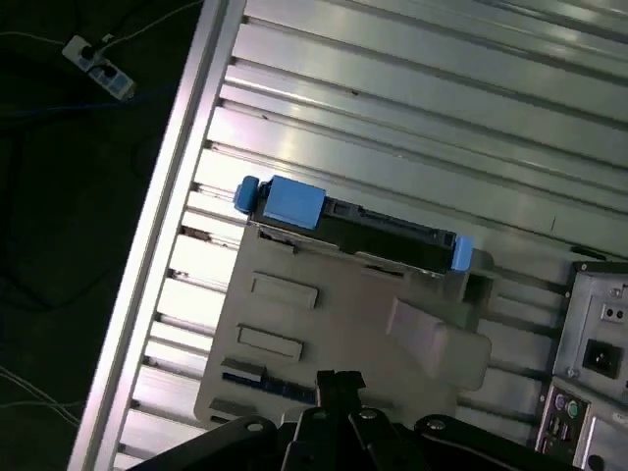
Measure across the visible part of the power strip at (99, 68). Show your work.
Actual size: about 23.9 cm
Endpoints: (68, 42), (132, 95)
Size in pixels = sqrt((132 - 68)^2 + (95 - 42)^2) = 83 px
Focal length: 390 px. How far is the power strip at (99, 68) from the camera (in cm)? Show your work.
Depth = focal length * actual size / size in pixels = 390 * 23.9 / 83 = 112.3 cm
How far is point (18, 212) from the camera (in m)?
1.167
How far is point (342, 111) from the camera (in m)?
0.353
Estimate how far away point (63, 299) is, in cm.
117.0
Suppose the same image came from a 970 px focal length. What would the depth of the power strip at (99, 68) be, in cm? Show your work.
Depth = focal length * actual size / size in pixels = 970 * 23.9 / 83 = 279.3 cm
